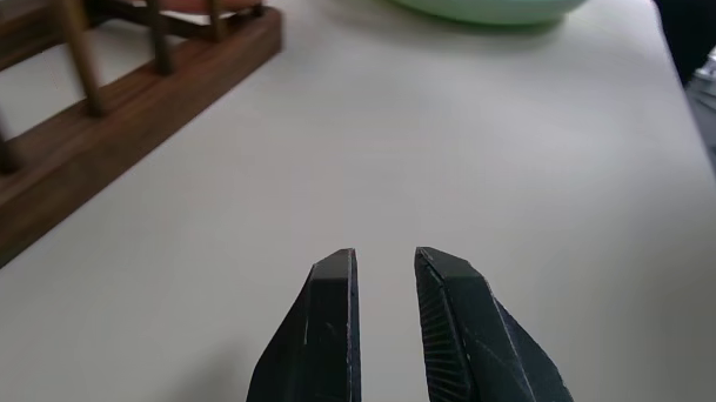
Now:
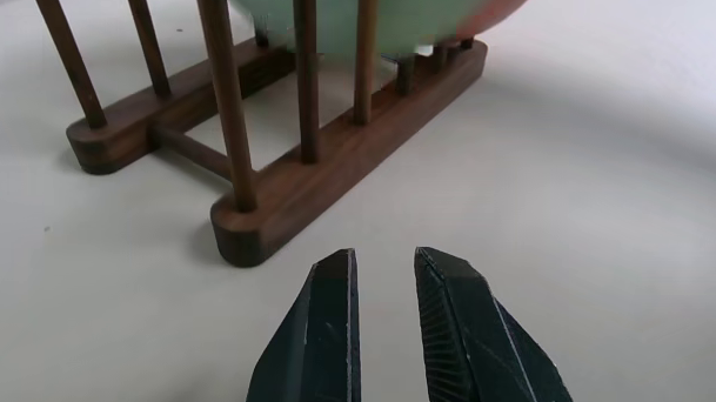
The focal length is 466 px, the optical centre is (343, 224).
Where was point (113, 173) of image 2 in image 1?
out of view
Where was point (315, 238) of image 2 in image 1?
[56, 265]
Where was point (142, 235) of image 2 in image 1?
out of view
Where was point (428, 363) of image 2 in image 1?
on the gripper
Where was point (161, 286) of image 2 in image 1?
out of view
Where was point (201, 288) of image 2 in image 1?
out of view
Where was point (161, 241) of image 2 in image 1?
out of view
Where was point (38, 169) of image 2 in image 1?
out of view
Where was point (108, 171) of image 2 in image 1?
out of view
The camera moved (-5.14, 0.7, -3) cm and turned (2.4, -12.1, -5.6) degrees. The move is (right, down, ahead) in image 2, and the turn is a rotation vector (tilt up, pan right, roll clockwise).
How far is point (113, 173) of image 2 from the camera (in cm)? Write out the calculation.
Same point in image 1: out of view, so can't triangulate
Depth ≈ 23.1 cm
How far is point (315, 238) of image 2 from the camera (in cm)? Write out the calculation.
Same point in image 1: (56, 265)
Lens distortion: small
With the camera's turn undone = (56, 265) rotated by (-2.4, 12.1, 5.6) degrees = (174, 259)
Shift in x = 174 − 315 = -141 px
Pixels from centre = 174 − 343 = -169 px
Depth = (focal length × move right − pixels from centre × move ahead) ÷ shift = (466 × (-5.14) − (-169) × (-3)) ÷ (-141) = (-2395.24 − 507) ÷ (-141) = -2902.24 ÷ (-141) = 20.6 cm
